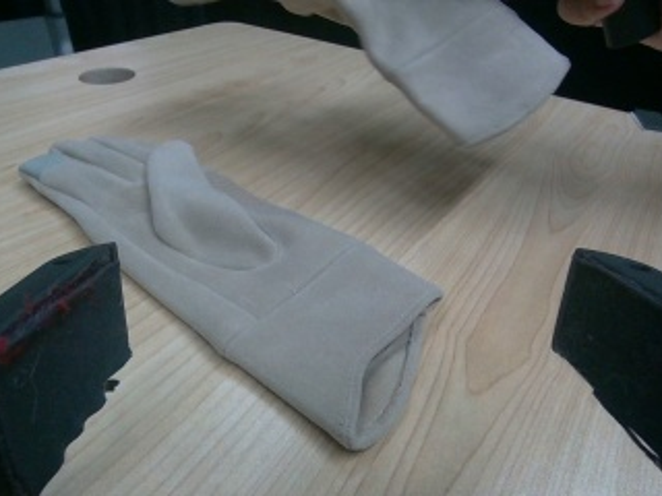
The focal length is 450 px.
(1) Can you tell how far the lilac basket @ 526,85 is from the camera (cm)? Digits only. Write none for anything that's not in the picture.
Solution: none
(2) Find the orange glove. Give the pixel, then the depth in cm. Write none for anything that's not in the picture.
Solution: none
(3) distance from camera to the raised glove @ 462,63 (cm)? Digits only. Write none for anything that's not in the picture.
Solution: 24.5
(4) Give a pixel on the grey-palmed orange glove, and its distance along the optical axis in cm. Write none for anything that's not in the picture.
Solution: none
